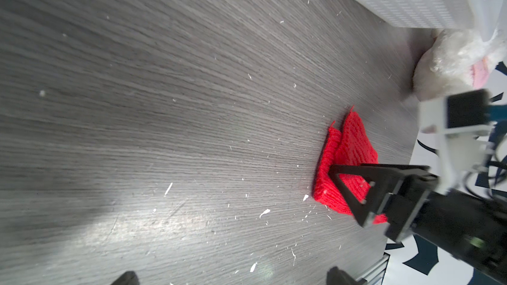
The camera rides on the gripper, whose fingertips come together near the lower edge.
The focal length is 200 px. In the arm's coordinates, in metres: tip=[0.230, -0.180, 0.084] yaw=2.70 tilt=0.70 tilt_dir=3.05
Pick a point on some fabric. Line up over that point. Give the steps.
Fabric: at (349, 149)
Spot straight below the gripper: (169, 224)
Error right in the picture: about 0.249 m
Error up in the picture: about 0.030 m
Picture right, in the arm's axes = (cos(yaw), sin(yaw)) = (cos(2.70), sin(2.70)) = (-0.904, 0.427)
Picture up, in the arm's axes = (-sin(yaw), cos(yaw)) = (-0.427, -0.904)
Move = error right * picture right + error up * picture up = 0.249 * (-0.904, 0.427) + 0.030 * (-0.427, -0.904) = (-0.238, 0.079) m
Target = tip + move = (0.230, -0.180) + (-0.238, 0.079) = (-0.008, -0.101) m
Distance to move = sqrt((-0.238)^2 + 0.079^2) = 0.251 m
Lined up to begin with (within 0.02 m)? 0.251 >= 0.02, so no
